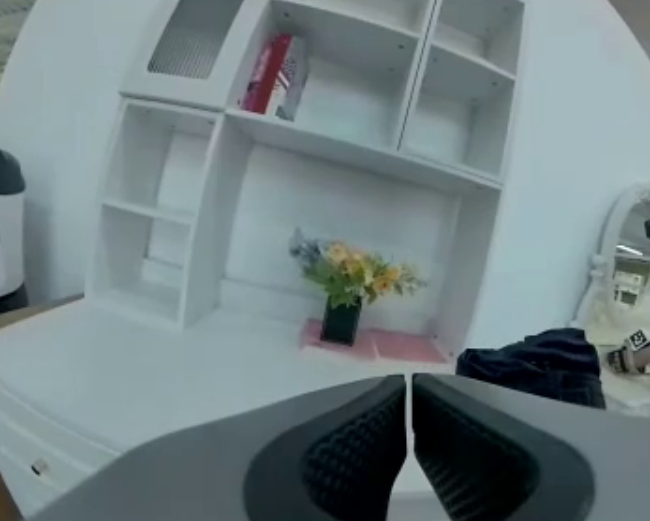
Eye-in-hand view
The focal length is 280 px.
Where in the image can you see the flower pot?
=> [341, 312]
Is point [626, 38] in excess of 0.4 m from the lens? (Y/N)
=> Y
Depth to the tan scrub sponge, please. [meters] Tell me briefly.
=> I don't see a tan scrub sponge.
